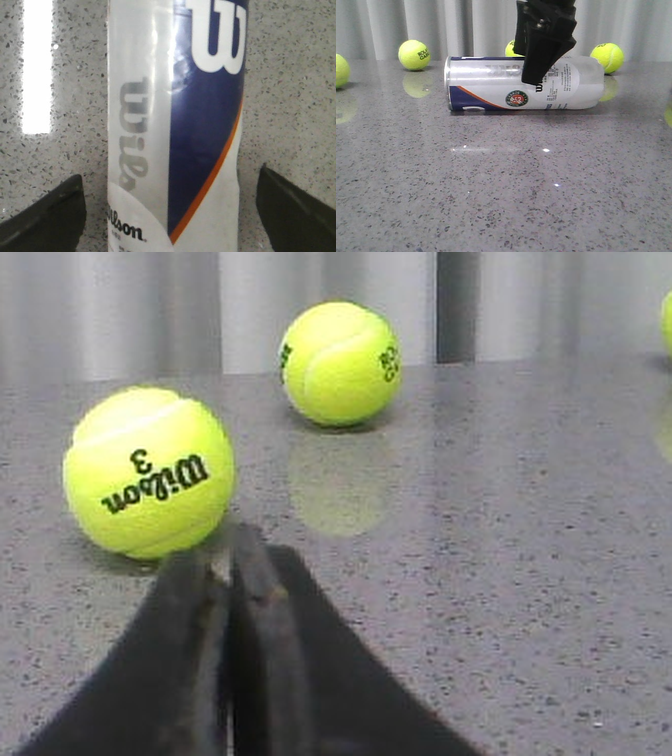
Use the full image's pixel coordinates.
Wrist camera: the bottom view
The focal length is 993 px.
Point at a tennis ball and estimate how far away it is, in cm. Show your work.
Pixel: (149, 474)
Opposite edges: (69, 445), (230, 503)
Span in the image = √((230 − 69)² + (503 − 445)²) = 171 px
Real span ≈ 6.7 cm
Distance = focal length × real span / span in the image = 993 × 6.7 / 171 = 38.9 cm
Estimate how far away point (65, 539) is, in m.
0.43
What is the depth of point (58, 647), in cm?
34.0
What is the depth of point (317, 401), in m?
0.54
